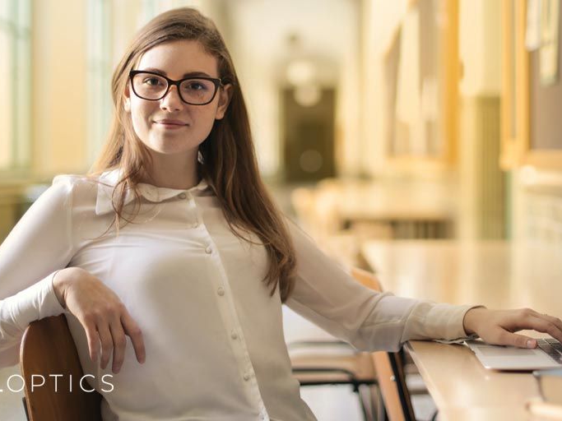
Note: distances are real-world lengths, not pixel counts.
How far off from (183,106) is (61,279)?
411 mm

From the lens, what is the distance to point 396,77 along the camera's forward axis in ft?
26.3

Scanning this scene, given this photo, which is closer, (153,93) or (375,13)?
(153,93)

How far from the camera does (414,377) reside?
12.8 feet

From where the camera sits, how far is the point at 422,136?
6.33m

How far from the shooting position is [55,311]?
129 centimetres

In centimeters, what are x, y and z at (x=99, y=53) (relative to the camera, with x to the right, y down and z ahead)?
(-190, -164, 866)

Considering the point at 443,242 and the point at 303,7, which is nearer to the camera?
the point at 443,242

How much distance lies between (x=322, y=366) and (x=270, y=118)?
2425cm

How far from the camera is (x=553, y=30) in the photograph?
297 centimetres

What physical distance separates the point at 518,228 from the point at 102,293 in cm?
314

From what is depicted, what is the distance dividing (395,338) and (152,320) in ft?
1.58

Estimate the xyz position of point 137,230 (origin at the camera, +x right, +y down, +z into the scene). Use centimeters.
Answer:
(-26, 4, 152)

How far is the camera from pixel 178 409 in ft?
4.65

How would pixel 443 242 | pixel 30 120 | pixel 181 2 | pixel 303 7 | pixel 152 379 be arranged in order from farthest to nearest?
pixel 303 7 > pixel 181 2 > pixel 30 120 > pixel 443 242 > pixel 152 379

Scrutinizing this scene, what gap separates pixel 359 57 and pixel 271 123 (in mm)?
10579

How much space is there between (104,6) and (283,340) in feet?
25.0

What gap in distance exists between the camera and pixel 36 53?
6.63 metres

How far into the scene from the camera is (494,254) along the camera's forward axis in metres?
3.36

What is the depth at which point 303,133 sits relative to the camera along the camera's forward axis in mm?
34551

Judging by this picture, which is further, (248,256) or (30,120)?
(30,120)

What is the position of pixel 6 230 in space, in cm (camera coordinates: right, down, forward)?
(-186, 14, 563)

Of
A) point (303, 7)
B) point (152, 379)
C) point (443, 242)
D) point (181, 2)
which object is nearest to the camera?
point (152, 379)
